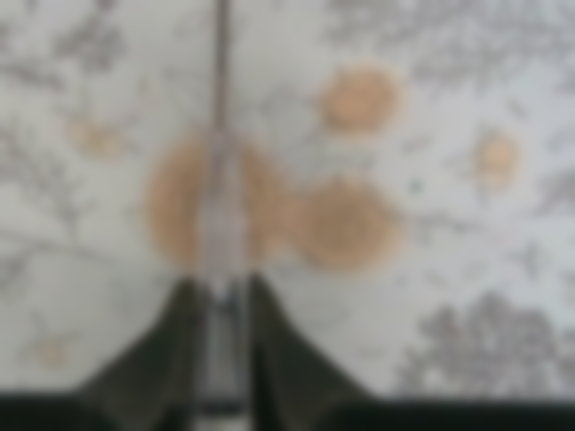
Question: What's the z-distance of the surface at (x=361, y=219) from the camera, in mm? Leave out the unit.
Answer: 187

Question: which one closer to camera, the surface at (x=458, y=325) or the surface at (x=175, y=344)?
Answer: surface at (x=175, y=344)

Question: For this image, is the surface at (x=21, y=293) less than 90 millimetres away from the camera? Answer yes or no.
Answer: No

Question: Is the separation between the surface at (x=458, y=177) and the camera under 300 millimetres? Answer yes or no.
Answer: Yes

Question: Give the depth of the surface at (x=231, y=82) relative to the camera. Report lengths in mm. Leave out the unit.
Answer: 178

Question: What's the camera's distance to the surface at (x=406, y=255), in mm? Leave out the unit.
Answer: 189

